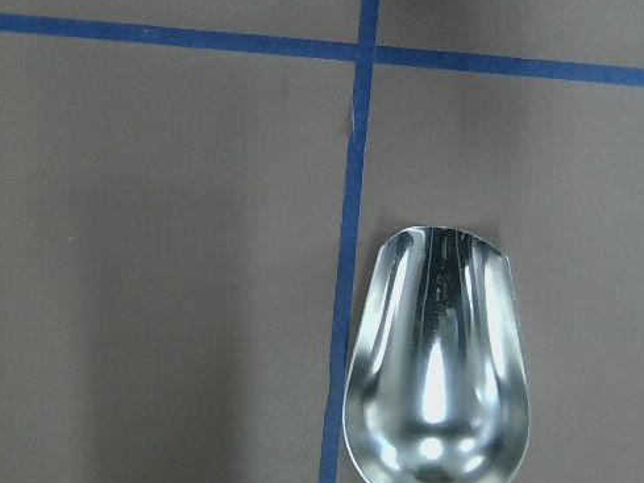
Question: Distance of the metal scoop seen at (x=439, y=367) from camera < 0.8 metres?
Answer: Yes

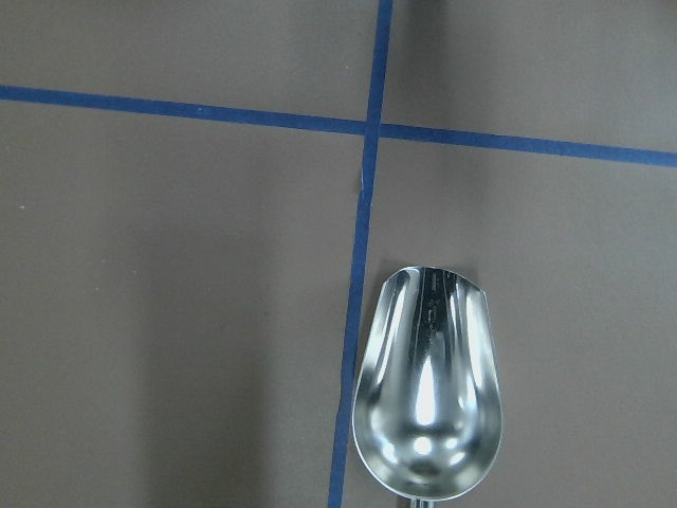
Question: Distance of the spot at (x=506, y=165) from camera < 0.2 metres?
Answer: No

